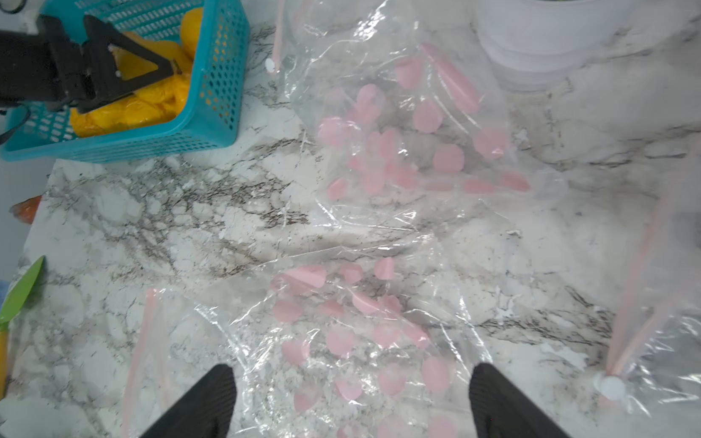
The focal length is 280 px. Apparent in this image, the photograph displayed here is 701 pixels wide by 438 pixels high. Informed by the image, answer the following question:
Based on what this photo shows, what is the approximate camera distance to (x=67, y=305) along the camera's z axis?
0.423m

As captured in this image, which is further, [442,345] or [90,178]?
[90,178]

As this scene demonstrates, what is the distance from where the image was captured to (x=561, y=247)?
0.255m

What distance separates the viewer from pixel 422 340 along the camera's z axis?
0.887ft

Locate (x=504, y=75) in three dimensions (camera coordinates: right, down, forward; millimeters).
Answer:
(148, -129, 277)

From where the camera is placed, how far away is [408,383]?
26.7cm

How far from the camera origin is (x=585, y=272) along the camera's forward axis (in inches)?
9.69

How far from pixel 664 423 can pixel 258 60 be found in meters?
0.548

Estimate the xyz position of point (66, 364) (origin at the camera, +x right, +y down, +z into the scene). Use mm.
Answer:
(-412, 196, 400)

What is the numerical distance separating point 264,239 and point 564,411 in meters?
0.324

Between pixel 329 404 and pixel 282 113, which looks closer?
pixel 329 404

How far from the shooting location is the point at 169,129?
284mm

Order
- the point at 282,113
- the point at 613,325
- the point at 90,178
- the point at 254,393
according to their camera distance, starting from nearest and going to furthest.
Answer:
the point at 613,325, the point at 254,393, the point at 282,113, the point at 90,178

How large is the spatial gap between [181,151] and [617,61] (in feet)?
1.704

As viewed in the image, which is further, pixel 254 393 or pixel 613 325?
pixel 254 393

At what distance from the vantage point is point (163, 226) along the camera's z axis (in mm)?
398

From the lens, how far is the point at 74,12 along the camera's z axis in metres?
0.429

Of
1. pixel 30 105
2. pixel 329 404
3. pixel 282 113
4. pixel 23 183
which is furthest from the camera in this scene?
pixel 23 183

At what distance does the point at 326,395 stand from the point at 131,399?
269 mm

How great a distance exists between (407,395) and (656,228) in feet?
0.814

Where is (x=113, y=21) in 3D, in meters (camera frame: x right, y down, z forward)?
(-0.381, -0.295, 0.447)

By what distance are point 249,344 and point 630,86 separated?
1.476 feet

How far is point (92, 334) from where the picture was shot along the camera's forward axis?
39.7 cm
